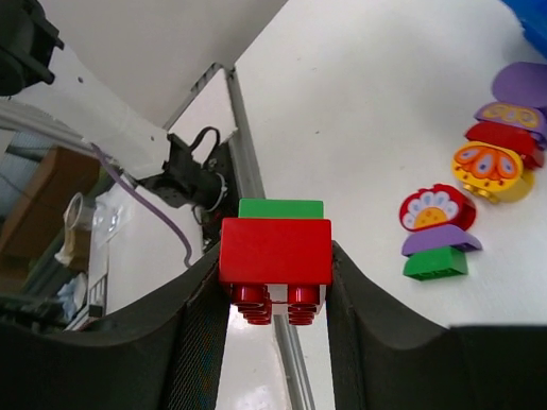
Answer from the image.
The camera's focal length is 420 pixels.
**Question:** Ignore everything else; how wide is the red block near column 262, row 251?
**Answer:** The red block near column 262, row 251: about 1.9cm.

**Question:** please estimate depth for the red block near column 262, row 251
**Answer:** Around 11.8cm.

